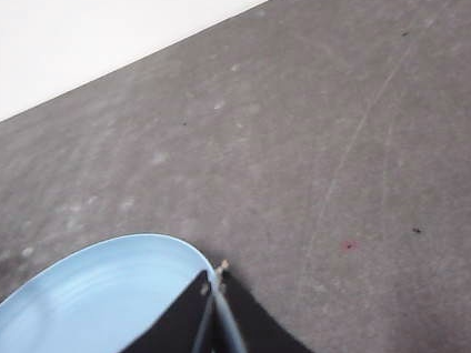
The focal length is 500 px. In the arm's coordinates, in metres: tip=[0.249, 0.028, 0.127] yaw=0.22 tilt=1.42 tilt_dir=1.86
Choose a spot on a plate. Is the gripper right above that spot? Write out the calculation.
Plate: pixel (80, 312)
Where the gripper would land: below the image
Error right in the image ≈ -0.149 m
Error up in the image ≈ 0.150 m
Image right, in the arm's axes = (cos(yaw), sin(yaw)) = (cos(0.22), sin(0.22)) = (0.976, 0.218)
Image up, in the arm's axes = (-sin(yaw), cos(yaw)) = (-0.218, 0.976)
Move = error right * image right + error up * image up = -0.149 * (0.976, 0.218) + 0.150 * (-0.218, 0.976) = (-0.178, 0.114) m
Target = tip + move = (0.249, 0.028) + (-0.178, 0.114) = (0.071, 0.142) m
Distance to move = sqrt((-0.178)^2 + 0.114^2) = 0.211 m
Lined up (within 0.02 m)? 0.211 >= 0.02, so no
